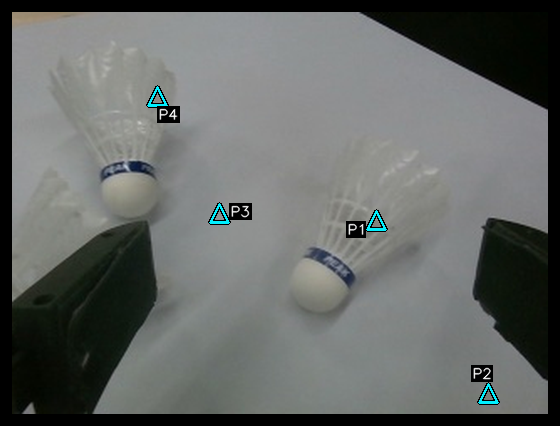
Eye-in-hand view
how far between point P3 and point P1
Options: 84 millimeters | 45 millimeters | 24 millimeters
84 millimeters
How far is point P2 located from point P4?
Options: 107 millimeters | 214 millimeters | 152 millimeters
214 millimeters
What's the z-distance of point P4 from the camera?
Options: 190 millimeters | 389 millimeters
190 millimeters
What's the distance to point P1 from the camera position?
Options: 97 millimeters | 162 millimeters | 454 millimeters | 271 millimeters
162 millimeters
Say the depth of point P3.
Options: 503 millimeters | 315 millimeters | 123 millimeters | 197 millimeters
197 millimeters
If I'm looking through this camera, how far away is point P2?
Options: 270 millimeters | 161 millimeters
161 millimeters
